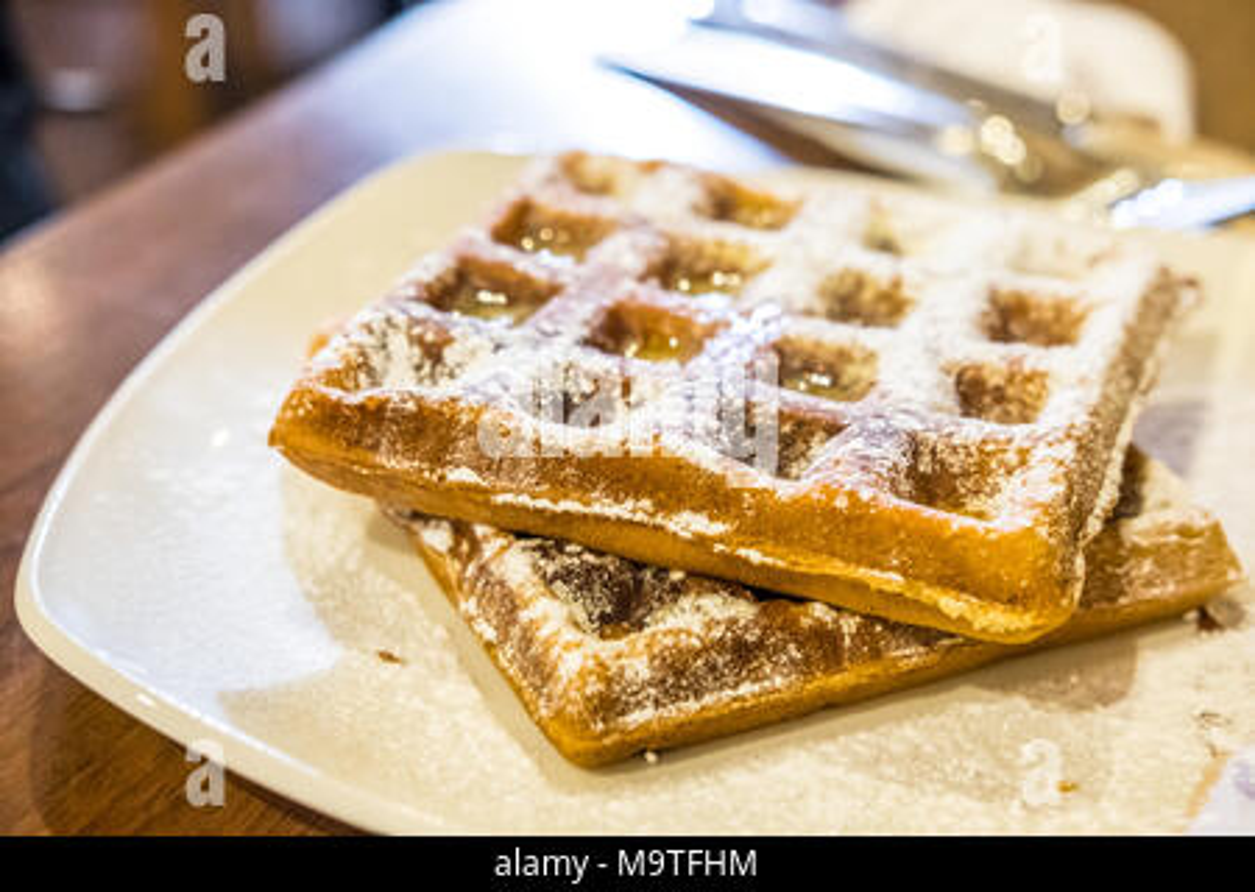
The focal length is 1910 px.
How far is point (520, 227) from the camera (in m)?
0.331
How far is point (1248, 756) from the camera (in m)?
0.249
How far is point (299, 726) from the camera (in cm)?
24.9
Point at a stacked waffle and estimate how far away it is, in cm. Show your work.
Position in the image: (757, 447)
Edges: (280, 430), (1167, 472)
Span in the image = sqrt((1167 - 280)^2 + (472 - 430)^2) = 888 px
Physical span: about 12.5 cm
Distance = focal length * physical span / span in the image = 1910 * 12.5 / 888 = 26.9 cm
